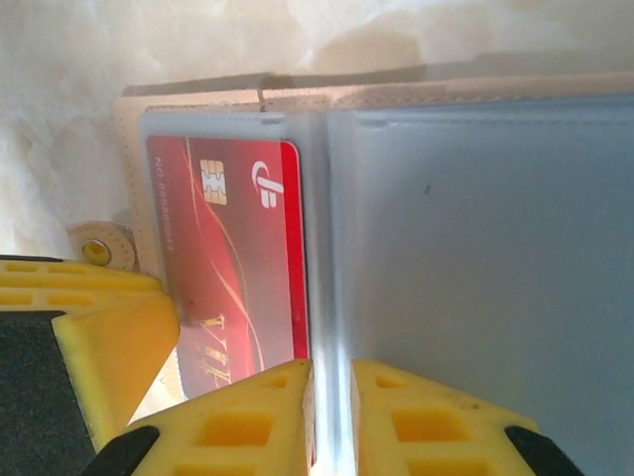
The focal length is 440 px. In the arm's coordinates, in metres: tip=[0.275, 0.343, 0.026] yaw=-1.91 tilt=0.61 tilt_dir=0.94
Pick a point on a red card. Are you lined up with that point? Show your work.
Red card: at (227, 194)
Going straight down, the gripper lands at: (353, 360)
Gap right in the picture ~ -0.037 m
Gap up in the picture ~ 0.035 m
Picture right, in the arm's axes = (cos(yaw), sin(yaw)) = (cos(-1.91), sin(-1.91)) = (-0.333, -0.943)
Picture up, in the arm's axes = (-sin(yaw), cos(yaw)) = (0.943, -0.333)
Move = gap right * picture right + gap up * picture up = -0.037 * (-0.333, -0.943) + 0.035 * (0.943, -0.333) = (0.045, 0.023) m
New position = tip + move = (0.275, 0.343) + (0.045, 0.023) = (0.320, 0.366) m
Distance to move = sqrt(0.045**2 + 0.023**2) = 0.051 m
Lined up (within 0.02 m)? 0.051 >= 0.02, so no
